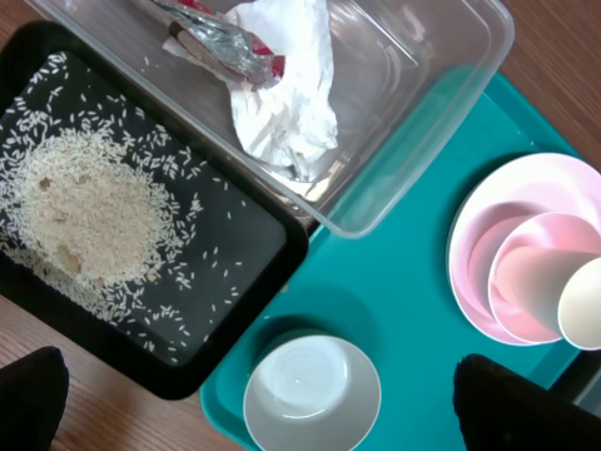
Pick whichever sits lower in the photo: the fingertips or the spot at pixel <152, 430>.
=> the spot at pixel <152, 430>
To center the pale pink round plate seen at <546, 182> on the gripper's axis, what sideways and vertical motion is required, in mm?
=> 272 right, then 60 down
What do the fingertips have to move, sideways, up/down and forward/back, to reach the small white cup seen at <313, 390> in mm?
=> 49 right, then 240 down, then 210 forward
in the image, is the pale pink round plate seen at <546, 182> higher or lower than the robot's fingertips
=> higher
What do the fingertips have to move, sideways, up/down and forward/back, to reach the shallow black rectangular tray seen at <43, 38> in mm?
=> 172 left, then 66 up, then 277 forward
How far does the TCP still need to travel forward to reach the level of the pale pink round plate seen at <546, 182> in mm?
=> 296
